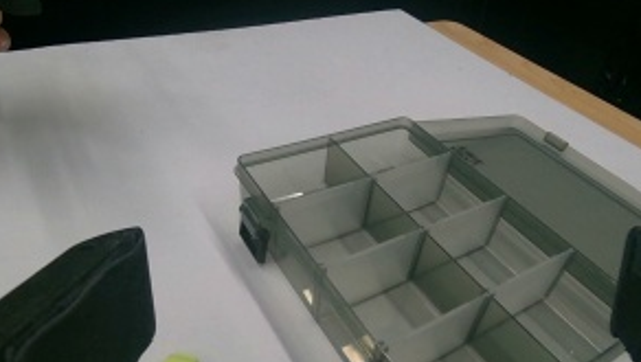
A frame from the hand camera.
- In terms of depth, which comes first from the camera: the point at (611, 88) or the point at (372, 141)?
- The point at (372, 141)
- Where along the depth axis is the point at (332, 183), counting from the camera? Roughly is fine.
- About 320 millimetres
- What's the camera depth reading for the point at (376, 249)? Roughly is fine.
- About 235 millimetres
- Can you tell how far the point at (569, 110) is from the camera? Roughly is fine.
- About 464 millimetres
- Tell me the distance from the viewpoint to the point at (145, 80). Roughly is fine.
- About 437 millimetres
